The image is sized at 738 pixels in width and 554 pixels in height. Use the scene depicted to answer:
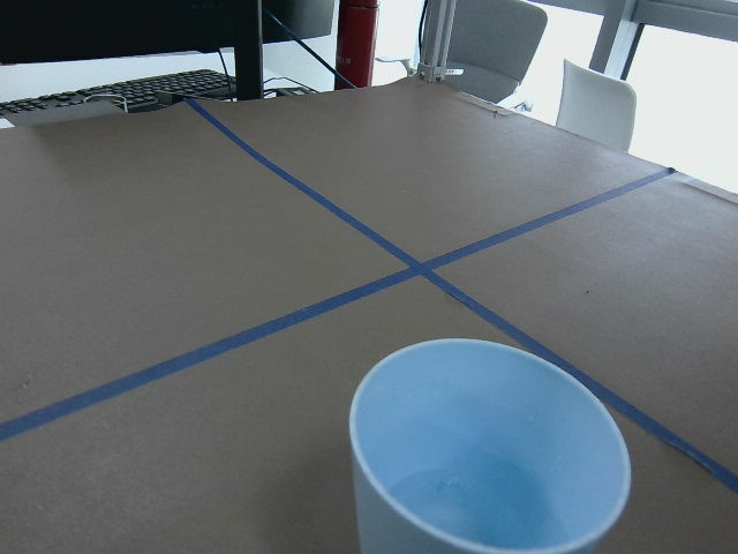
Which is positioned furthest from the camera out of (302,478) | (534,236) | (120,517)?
(534,236)

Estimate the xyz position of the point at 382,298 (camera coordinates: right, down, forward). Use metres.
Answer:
(0.008, 0.015, 0.344)

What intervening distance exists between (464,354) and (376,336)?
106 millimetres

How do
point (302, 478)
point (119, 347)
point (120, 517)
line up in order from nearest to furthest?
point (120, 517) < point (302, 478) < point (119, 347)

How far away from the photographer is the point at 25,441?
0.228 metres

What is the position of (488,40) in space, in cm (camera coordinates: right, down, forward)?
(42.7, -83.9, 190.6)

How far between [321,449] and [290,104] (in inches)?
21.18

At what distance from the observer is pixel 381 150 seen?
57.2 centimetres

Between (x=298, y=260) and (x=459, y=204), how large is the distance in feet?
0.573

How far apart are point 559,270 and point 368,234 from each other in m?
0.146

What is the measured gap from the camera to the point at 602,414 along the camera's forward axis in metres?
0.185

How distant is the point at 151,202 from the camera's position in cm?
42.2

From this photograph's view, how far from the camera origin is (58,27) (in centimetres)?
60.2

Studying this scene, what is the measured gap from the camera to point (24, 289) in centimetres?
31.6

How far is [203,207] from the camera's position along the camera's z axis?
0.425 meters

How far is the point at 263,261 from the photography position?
36.7 centimetres

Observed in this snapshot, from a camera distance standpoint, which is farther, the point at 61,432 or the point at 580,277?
the point at 580,277

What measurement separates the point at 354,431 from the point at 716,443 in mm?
204

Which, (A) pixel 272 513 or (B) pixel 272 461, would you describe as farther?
(B) pixel 272 461

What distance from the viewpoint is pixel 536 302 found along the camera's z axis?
1.167 feet

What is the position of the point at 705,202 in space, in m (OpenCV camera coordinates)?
(0.340, -0.073, 0.537)

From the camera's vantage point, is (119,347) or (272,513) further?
(119,347)

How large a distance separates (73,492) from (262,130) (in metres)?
0.446
